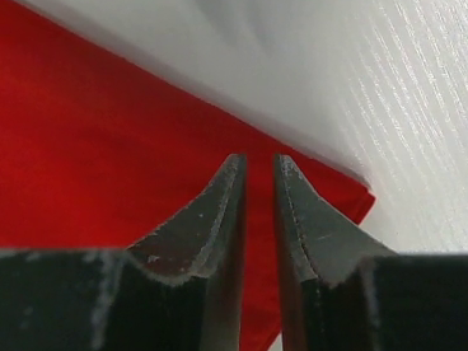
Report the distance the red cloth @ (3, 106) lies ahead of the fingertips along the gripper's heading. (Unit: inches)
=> About 2.2 inches.
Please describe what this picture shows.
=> The picture shows a close view of two dark gripper fingers positioned over a red cloth that lies on a pale grey surface.
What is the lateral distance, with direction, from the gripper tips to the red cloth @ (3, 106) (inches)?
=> 4.3 inches left.
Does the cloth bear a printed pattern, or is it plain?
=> The cloth appears plain, with no visible printed pattern.
